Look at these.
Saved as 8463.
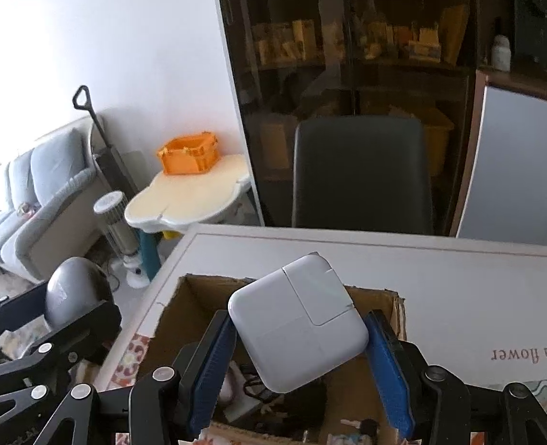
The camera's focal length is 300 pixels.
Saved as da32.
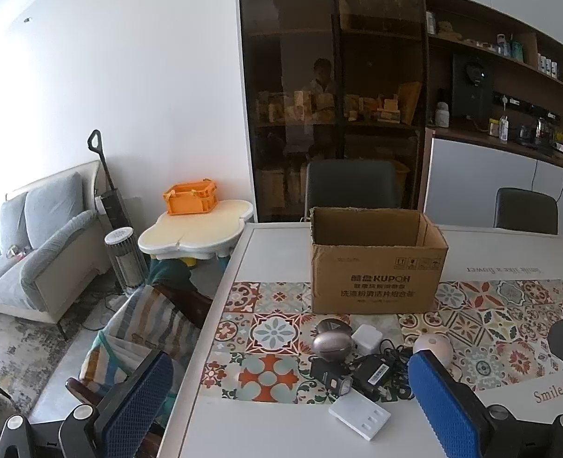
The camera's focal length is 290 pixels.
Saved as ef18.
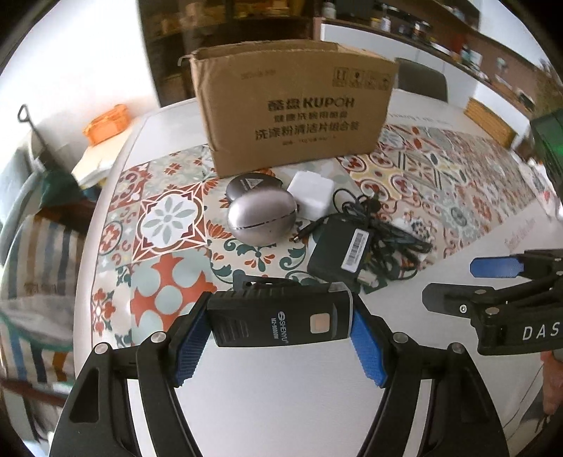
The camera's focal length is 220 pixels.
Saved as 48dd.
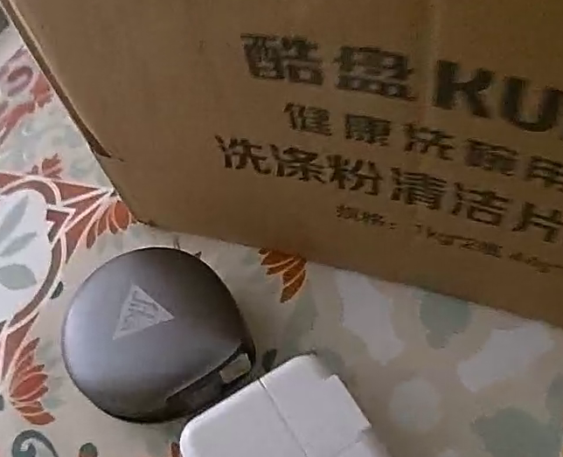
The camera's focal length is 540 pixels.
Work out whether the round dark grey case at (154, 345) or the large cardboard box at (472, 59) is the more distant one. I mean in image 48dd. The round dark grey case.
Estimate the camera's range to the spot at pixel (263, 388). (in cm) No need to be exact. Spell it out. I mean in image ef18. Thirteen centimetres.
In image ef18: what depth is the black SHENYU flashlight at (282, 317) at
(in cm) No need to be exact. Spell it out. Nine centimetres.
